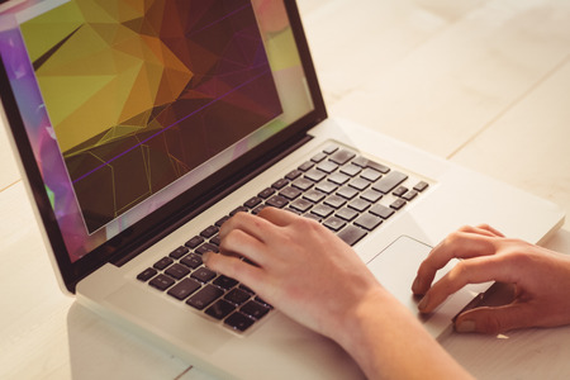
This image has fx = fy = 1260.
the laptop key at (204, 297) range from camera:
975 millimeters
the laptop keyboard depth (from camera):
1084 millimeters
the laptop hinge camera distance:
1081 millimeters
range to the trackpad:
996 millimeters
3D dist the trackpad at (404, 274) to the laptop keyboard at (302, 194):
134 millimeters
